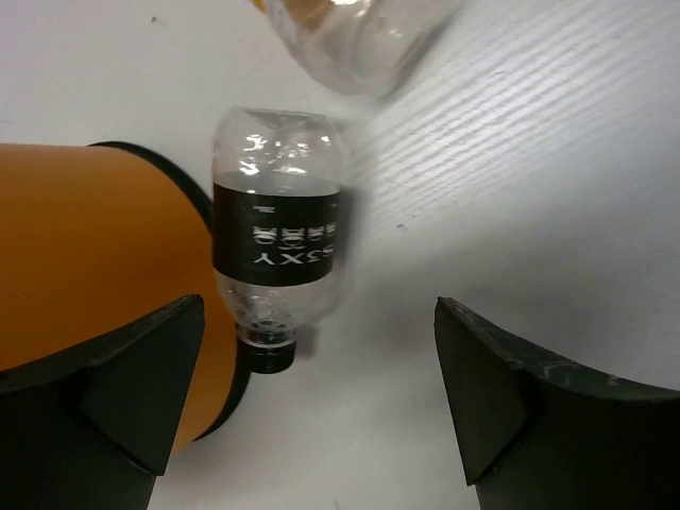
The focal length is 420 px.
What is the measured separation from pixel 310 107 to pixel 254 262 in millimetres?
95

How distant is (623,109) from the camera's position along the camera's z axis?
0.168m

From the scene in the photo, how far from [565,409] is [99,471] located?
0.295ft

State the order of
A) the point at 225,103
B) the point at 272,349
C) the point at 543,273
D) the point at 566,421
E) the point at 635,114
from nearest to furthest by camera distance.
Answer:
the point at 566,421 < the point at 635,114 < the point at 543,273 < the point at 272,349 < the point at 225,103

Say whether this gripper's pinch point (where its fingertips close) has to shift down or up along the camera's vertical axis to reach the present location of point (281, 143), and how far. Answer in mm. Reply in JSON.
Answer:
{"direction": "up", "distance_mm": 67}

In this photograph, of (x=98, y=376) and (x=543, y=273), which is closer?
(x=98, y=376)

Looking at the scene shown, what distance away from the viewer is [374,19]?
20.2 cm

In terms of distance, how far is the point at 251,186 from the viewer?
0.587ft

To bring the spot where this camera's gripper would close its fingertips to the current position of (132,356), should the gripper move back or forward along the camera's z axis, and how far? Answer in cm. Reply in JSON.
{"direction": "back", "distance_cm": 5.1}

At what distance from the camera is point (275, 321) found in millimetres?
207

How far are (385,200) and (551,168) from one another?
78 millimetres

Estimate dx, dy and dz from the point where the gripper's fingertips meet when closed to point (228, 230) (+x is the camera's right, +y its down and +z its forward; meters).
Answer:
(-0.041, -0.030, 0.038)

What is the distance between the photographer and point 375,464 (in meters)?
0.251

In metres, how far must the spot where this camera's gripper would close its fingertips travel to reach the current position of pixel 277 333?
0.074

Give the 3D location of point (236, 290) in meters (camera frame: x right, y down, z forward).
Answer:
(-0.045, 0.015, 0.198)

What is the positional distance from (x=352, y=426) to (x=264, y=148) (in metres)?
0.171

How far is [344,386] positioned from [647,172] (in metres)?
0.183

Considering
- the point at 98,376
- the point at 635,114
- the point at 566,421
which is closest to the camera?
the point at 566,421

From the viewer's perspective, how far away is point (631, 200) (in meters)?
0.172

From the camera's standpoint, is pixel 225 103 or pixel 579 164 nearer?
pixel 579 164

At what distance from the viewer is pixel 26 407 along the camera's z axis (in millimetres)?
66

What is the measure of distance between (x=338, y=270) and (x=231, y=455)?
0.170 meters

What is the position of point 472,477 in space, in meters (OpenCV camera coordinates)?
(0.037, 0.057, 0.108)

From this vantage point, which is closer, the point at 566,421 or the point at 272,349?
the point at 566,421

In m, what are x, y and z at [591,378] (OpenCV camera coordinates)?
(0.047, 0.022, 0.075)

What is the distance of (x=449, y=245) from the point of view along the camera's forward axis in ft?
0.682

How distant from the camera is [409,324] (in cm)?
22.5
